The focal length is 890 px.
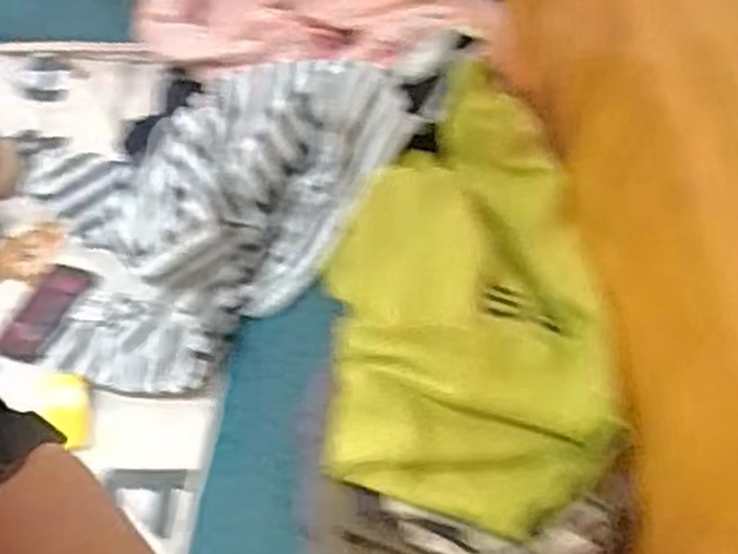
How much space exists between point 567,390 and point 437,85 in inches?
17.28

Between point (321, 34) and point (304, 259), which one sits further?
point (321, 34)

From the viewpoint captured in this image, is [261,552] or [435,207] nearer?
[261,552]

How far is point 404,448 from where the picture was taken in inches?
30.82

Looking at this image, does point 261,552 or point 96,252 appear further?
point 96,252

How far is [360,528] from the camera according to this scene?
0.759m

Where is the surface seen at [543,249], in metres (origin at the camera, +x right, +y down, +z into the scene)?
(0.192, -0.030, 0.977)

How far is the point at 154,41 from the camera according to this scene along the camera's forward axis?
135.3 cm

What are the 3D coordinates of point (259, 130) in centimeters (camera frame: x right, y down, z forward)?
(-13.0, -17.3, 104.0)

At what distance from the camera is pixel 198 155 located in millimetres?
1044

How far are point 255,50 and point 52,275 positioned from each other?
16.86 inches

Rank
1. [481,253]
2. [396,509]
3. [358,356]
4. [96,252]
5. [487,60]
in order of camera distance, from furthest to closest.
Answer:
[96,252]
[487,60]
[481,253]
[358,356]
[396,509]

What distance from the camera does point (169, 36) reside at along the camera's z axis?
1.340 metres

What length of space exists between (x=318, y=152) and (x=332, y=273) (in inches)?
5.62

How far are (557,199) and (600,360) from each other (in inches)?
11.11

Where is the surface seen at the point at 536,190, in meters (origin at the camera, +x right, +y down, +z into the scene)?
(0.198, -0.102, 1.049)

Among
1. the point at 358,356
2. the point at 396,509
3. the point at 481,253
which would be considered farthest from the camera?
the point at 481,253

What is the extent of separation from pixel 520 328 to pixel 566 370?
6.4 cm

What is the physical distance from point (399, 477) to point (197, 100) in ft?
1.871

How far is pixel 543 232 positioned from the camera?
3.285 ft

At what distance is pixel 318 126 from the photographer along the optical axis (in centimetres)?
101.2

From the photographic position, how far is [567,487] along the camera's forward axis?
76.7 cm

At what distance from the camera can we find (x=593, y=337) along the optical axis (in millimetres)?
842
